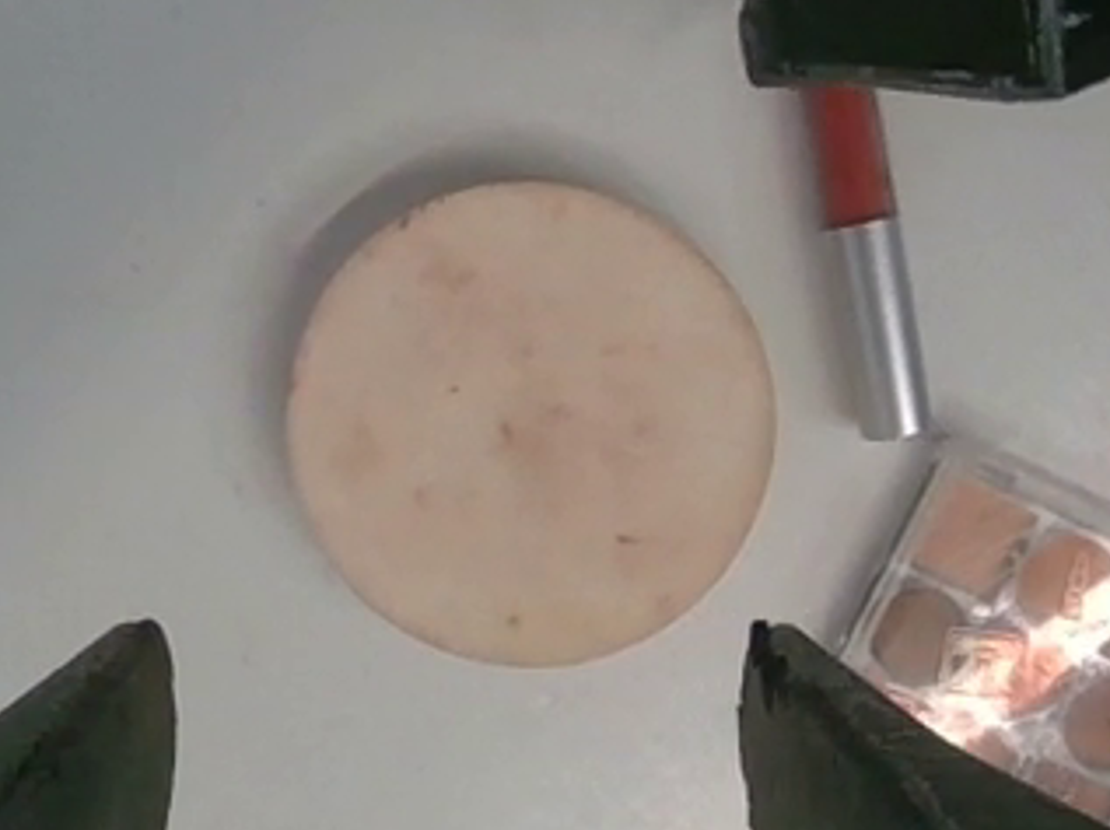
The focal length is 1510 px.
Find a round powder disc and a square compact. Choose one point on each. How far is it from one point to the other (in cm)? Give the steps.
Round powder disc: pixel (530, 400), depth ≈ 27.6 cm
Square compact: pixel (1055, 628), depth ≈ 28.8 cm
Difference across the image ≈ 11.0 cm
Depth difference = 28.8 - 27.6 = 1.2 cm
Straight-line distance = √(difference across the image² + depth difference²) = √(11.0² + 1.2²) = 11.1 cm
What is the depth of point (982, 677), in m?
0.290
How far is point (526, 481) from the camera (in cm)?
27.8
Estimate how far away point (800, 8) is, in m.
0.227
